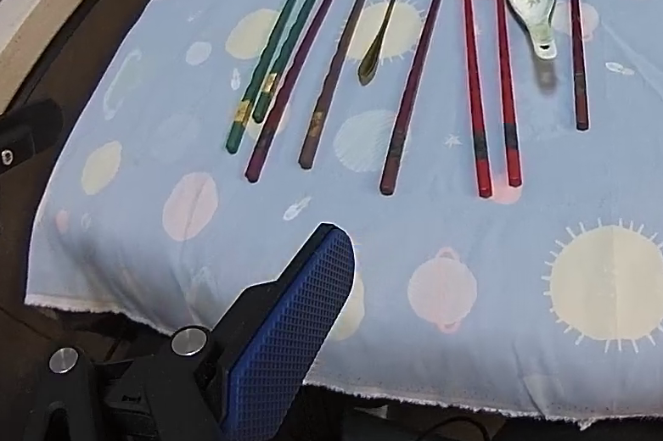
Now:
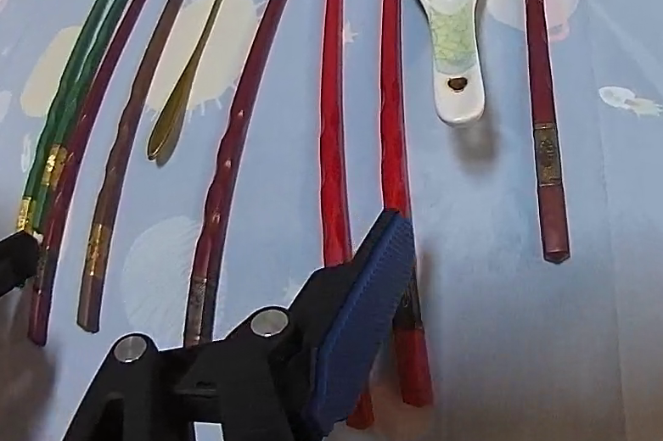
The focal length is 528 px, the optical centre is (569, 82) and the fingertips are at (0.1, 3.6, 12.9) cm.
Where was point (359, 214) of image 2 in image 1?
[488, 107]
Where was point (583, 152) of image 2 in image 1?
[597, 88]
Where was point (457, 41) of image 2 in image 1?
[541, 32]
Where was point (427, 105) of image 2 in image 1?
[523, 62]
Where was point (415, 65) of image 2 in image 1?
[516, 46]
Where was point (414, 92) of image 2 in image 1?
[516, 57]
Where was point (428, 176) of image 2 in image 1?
[523, 93]
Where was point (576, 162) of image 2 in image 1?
[593, 92]
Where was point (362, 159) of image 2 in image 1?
[489, 84]
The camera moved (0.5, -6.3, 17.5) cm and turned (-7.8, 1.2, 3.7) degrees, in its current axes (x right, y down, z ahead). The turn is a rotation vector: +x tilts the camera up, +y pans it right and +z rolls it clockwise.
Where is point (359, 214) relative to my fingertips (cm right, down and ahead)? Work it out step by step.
Match in image 1: (488, 107)
Lens distortion: noticeable, but triangulation still works here
Without the rotation = (488, 107) rotated by (7.8, -1.2, -3.7) degrees = (476, 41)
Parallax in y = 41 - 214 = -173 px
Pixels from centre = 41 - 82 = -41 px
Depth = (focal length * move down - pixels from centre * move ahead) / parallax = (528 * (-6.3) - (-41) * 17.5) / (-173) = (-3326.4 - (-717.5)) / (-173) = -2608.9 / (-173) = 15.1 cm
Right of the camera ~ -6.5 cm
Down from the camera ~ 4.1 cm
From the fingertips = (right, down, depth) - fingertips = (-6.5, 4.1, 15.1) - (0.1, 3.6, 12.9) = (-6.6, 0.5, 2.2) cm
Would the fingertips close on that exact spot? no
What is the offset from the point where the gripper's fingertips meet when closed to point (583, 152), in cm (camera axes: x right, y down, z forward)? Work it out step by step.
Match in image 1: (597, 88)
Lens distortion: small
Without the rotation = (597, 88) rotated by (7.8, -1.2, -3.7) degrees = (584, 14)
Parallax in y = 14 - 152 = -138 px
Pixels from centre = 14 - 82 = -68 px
Depth = (focal length * move down - pixels from centre * move ahead) / parallax = (528 * (-6.3) - (-68) * 17.5) / (-138) = (-3326.4 - (-1190)) / (-138) = -2136.4 / (-138) = 15.5 cm
Right of the camera = (x - centre x) * depth / focal length = (583 - 569) * 15.5 / 528 = 0.4 cm
Down from the camera = (y - centre y) * depth / focal length = (152 - 82) * 15.5 / 528 = 2.1 cm
From the fingertips = (right, down, depth) - fingertips = (0.4, 2.1, 15.5) - (0.1, 3.6, 12.9) = (0.3, -1.5, 2.6) cm
Would the fingertips close on that exact spot? no
